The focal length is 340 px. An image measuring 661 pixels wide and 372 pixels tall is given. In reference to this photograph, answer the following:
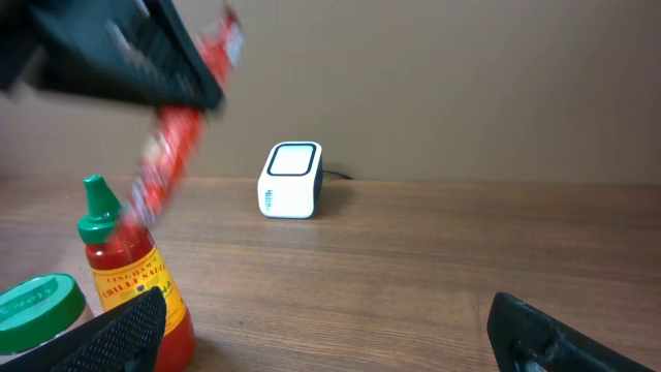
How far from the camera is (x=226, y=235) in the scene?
497 millimetres

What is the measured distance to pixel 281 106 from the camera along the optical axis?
2.037ft

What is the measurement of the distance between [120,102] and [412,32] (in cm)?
47.8

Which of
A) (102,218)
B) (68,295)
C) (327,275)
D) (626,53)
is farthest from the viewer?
(626,53)

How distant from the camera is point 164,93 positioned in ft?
0.51

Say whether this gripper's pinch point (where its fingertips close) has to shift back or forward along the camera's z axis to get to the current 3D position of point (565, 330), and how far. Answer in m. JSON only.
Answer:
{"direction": "back", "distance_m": 0.025}

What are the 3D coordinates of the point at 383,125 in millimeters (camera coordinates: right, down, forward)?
(100, -106, 598)

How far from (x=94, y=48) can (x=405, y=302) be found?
1.085ft

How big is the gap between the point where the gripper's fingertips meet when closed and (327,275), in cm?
31.1

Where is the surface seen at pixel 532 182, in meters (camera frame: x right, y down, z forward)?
(0.359, -0.005, 0.583)

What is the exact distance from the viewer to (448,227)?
473 mm

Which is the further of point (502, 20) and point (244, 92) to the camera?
point (244, 92)

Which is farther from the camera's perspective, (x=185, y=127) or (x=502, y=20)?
(x=502, y=20)

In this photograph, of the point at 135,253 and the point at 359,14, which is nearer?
the point at 135,253

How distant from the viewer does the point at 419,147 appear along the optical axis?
601 mm

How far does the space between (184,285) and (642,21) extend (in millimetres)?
702

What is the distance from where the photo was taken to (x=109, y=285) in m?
0.24

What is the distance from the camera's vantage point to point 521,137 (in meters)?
0.56

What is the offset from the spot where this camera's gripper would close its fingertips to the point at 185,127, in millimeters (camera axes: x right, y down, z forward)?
(-73, -64, 77)

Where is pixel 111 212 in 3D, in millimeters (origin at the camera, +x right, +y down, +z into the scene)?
(-153, 19, 236)

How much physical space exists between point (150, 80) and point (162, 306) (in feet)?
0.33

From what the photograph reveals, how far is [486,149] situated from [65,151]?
90.7 cm

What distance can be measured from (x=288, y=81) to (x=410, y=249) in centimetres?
36.1

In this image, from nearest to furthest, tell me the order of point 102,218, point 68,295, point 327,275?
point 102,218
point 68,295
point 327,275

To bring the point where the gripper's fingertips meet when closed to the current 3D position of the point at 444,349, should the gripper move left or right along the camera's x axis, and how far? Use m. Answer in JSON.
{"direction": "right", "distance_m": 0.104}

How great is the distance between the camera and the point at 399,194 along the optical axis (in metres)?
0.57

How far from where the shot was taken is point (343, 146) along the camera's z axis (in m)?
0.63
